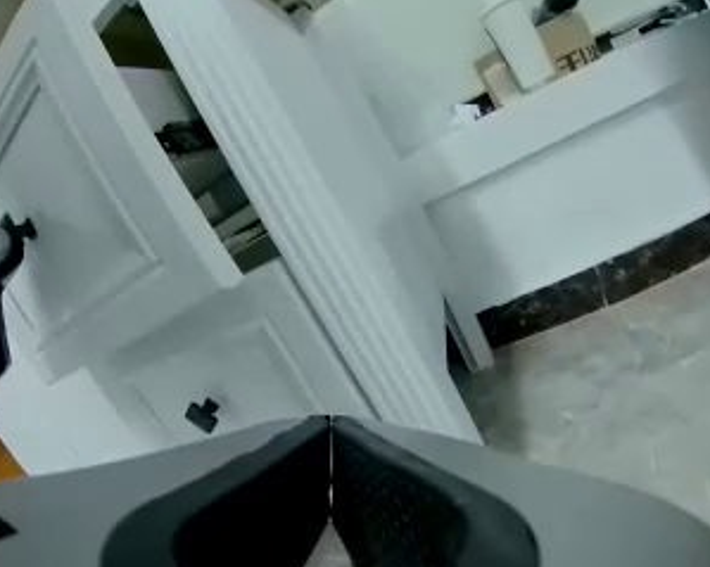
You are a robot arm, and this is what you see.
<question>Estimate the distance between the camera and the spot at (656, 257). Answer in millimetres. Roughly is fine. Digits only.</question>
<answer>553</answer>
<question>Distance between the spot at (597, 24) and the spot at (656, 257) please
Answer in millimetres. Roughly is fine. Digits only.</question>
<answer>526</answer>
<question>Next: depth of the spot at (214, 117) minus depth of the spot at (70, 103). Answer in millimetres. Roughly is fine. Digits only.</question>
<answer>51</answer>
<question>Estimate how far from the lens the spot at (10, 245) is. Answer in millimetres. Roughly is fine. Digits only.</question>
<answer>188</answer>
<question>Checking: how far is the spot at (10, 245) from the spot at (70, 103) in millimetres? Roughly is fine. Digits only.</question>
<answer>117</answer>
<question>What depth would a depth sensor at the camera report for the spot at (298, 300) in millimetres? Roughly is fine. Digits only.</question>
<answer>248</answer>
<question>Which is further off, the spot at (597, 24) or the spot at (34, 250)?</question>
<answer>spot at (597, 24)</answer>
<question>Measure how far the spot at (214, 117) and the spot at (34, 250) are from each other. Answer in millimetres. Roughly is fine. Digits only.</question>
<answer>182</answer>
